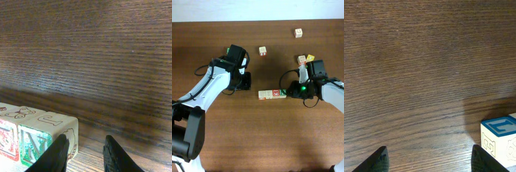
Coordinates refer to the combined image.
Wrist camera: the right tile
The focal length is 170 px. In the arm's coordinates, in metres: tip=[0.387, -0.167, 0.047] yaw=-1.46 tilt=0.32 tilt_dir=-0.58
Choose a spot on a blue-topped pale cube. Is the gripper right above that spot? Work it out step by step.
Blue-topped pale cube: pixel (505, 138)
Where the gripper would land: (416, 119)
Error right in the picture: about 0.067 m
Error up in the picture: about -0.010 m
Picture right, in the arm's axes = (cos(yaw), sin(yaw)) = (cos(-1.46), sin(-1.46)) = (0.111, -0.994)
Picture up, in the arm's axes = (-sin(yaw), cos(yaw)) = (0.994, 0.111)
Move = error right * picture right + error up * picture up = 0.067 * (0.111, -0.994) + (-0.010) * (0.994, 0.111) = (-0.003, -0.068) m
New position = tip + move = (0.387, -0.167) + (-0.003, -0.068) = (0.384, -0.235) m
Length of the move = sqrt((-0.003)^2 + (-0.068)^2) = 0.068 m
Lined up (within 0.02 m)? 0.068 >= 0.02, so no
